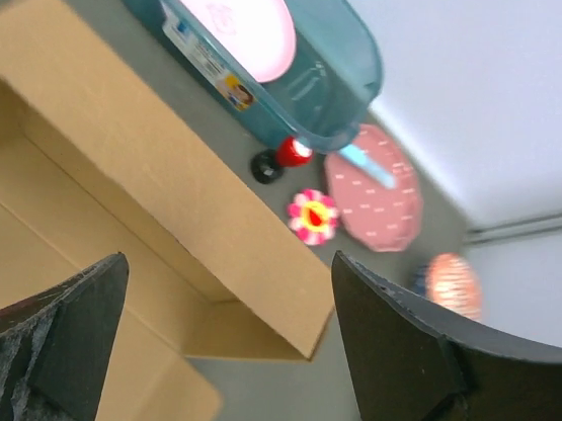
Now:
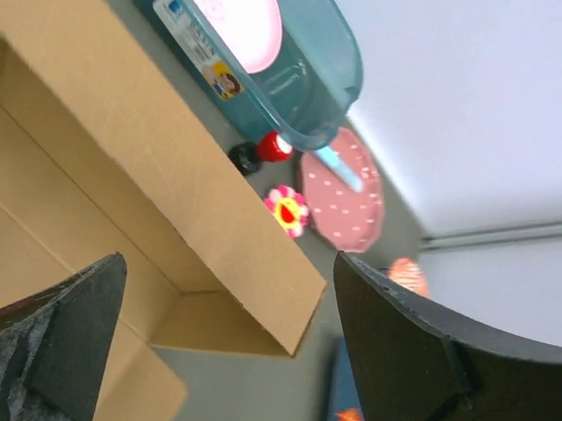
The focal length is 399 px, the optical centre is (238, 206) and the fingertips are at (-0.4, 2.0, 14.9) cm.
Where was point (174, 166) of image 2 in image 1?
[173, 181]
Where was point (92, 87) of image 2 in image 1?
[89, 115]
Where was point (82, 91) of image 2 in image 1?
[79, 120]
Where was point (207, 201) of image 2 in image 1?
[207, 212]
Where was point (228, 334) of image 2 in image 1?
[252, 341]
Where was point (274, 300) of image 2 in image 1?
[286, 304]
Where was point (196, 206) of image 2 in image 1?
[198, 217]
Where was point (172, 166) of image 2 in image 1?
[171, 180]
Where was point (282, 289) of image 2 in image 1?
[294, 294]
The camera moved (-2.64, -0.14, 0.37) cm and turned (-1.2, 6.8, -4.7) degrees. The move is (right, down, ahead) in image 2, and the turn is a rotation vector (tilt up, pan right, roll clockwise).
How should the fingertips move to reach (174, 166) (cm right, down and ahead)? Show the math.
Same point in image 1: (173, 181)
Lens distortion: small
Without the rotation = (173, 181) rotated by (1.2, -6.8, 4.7) degrees = (126, 164)
Shift in x = 126 - 174 = -48 px
Pixels from centre = 126 - 238 = -112 px
Depth = (focal length · move right - pixels from centre · move ahead) / shift = (399 · (-2.64) - (-112) · 0.37) / (-48) = (-1053.36 - (-41.44)) / (-48) = -1011.92 / (-48) = 21.1 cm
Right of the camera = (x - centre x) · depth / focal length = (174 - 238) · 21.1 / 399 = -3.4 cm
Down from the camera = (y - centre y) · depth / focal length = (166 - 206) · 21.1 / 399 = -2.1 cm
Offset = (right, down, depth) - fingertips = (-3.4, -2.1, 21.1) - (-0.4, 2.0, 14.9) = (-3.0, -4.1, 6.2) cm
Between the fingers? no
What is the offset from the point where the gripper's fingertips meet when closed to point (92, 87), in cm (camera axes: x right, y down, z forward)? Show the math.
Same point in image 1: (89, 115)
Lens distortion: small
Without the rotation = (89, 115) rotated by (1.2, -6.8, 4.7) degrees = (40, 86)
Shift in x = 40 - 92 = -52 px
Pixels from centre = 40 - 238 = -198 px
Depth = (focal length · move right - pixels from centre · move ahead) / shift = (399 · (-2.64) - (-198) · 0.37) / (-52) = (-1053.36 - (-73.26)) / (-52) = -980.1 / (-52) = 18.8 cm
Right of the camera ≈ -7.0 cm
Down from the camera ≈ -5.7 cm
Offset = (right, down, depth) - fingertips = (-7.0, -5.7, 18.8) - (-0.4, 2.0, 14.9) = (-6.6, -7.7, 3.9) cm
Between the fingers? no
